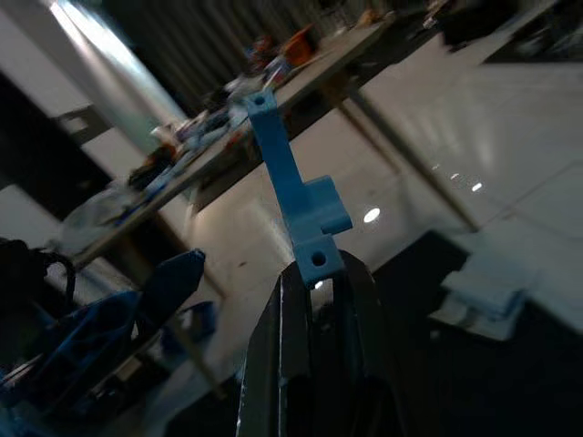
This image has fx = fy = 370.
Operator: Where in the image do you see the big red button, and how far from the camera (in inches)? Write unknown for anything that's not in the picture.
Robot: unknown
Operator: What depth does the camera see pixel (332, 275) at?
Robot: Roughly 3.7 inches.
Operator: Camera-to-small curved blue plastic bracket range? Write unknown for anything that's not in the picture.
Robot: 4.7 inches, roughly.
Operator: How far back from the lens is pixel (464, 208)?
Robot: Roughly 44.5 inches.
